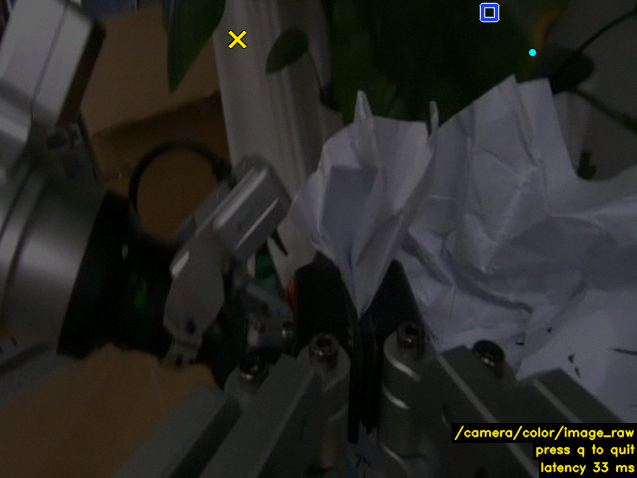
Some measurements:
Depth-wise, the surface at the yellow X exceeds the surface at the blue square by 50.5 centimeters.
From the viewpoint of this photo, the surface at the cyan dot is 20.8 centimeters away.
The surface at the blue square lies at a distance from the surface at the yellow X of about 61.1 centimeters.
